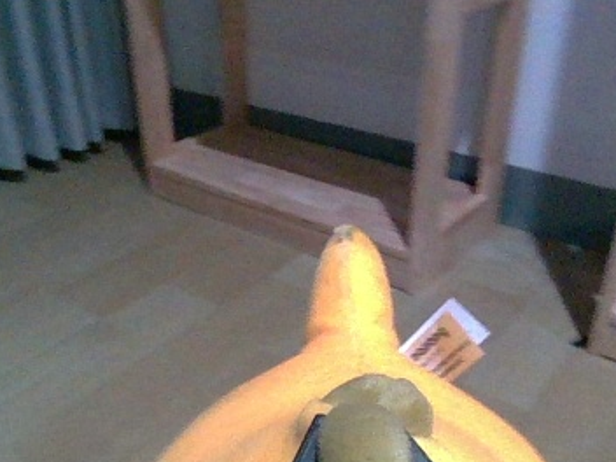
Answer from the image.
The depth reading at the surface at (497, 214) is 140.5 centimeters.
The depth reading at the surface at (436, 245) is 117.7 centimeters.
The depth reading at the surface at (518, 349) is 100.7 centimeters.
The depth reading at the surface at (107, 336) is 101.3 centimeters.
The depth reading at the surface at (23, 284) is 112.0 centimeters.
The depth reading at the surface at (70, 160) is 152.9 centimeters.
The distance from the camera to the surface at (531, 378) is 94.9 centimeters.
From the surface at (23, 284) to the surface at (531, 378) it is 79.8 centimeters.
